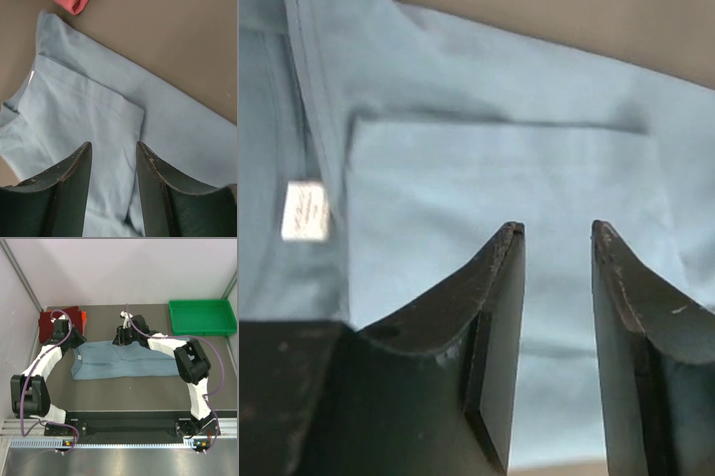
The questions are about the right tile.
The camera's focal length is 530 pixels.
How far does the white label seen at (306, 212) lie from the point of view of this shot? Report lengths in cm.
22.3 cm

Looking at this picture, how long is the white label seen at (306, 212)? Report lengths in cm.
2.6 cm

